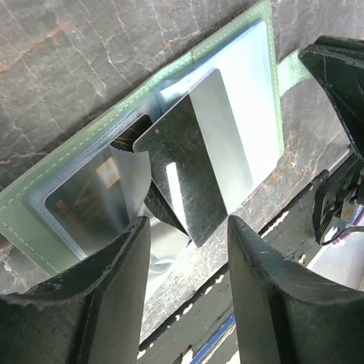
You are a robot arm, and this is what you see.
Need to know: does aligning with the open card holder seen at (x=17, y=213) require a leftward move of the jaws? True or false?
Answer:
true
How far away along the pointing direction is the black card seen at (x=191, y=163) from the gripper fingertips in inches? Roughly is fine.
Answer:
1
